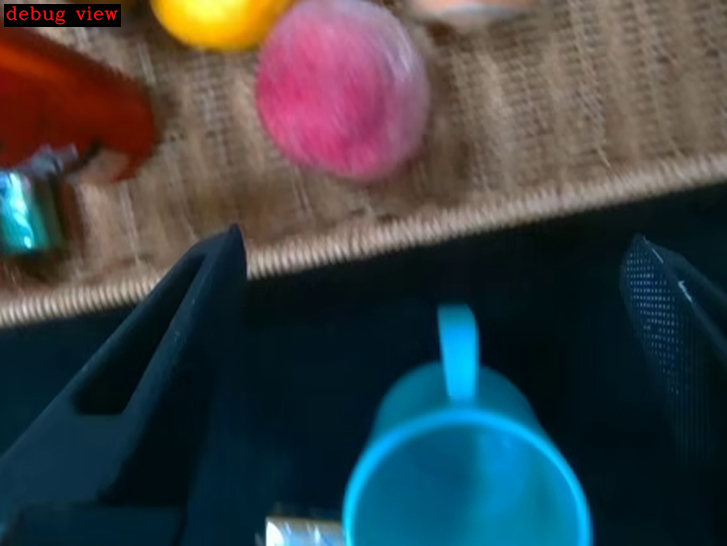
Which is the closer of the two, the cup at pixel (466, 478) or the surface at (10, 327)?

the cup at pixel (466, 478)

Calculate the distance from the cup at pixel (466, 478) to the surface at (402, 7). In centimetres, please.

approximately 21 cm

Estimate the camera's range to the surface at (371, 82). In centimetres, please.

approximately 18 cm

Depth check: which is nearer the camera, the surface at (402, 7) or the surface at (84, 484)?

the surface at (84, 484)

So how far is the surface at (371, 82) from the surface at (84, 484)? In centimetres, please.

approximately 15 cm

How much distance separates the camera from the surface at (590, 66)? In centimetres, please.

approximately 23 cm

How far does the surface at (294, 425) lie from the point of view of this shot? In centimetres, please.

approximately 27 cm

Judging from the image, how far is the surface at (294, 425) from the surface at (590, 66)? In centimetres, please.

approximately 22 cm

